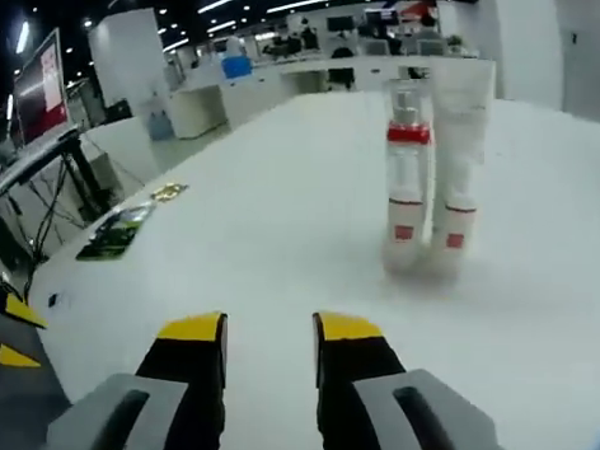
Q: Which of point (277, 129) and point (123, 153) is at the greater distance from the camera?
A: point (123, 153)
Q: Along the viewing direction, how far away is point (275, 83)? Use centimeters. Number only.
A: 239.9
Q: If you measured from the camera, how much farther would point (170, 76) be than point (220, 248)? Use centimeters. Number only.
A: 289.3
